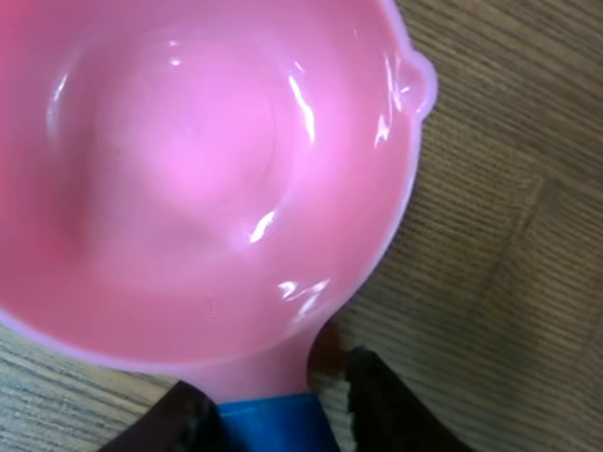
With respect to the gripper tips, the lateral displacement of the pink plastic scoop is 3.1 cm left.
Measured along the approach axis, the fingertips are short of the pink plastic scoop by 1.8 cm.
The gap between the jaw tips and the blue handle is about 2.1 cm.
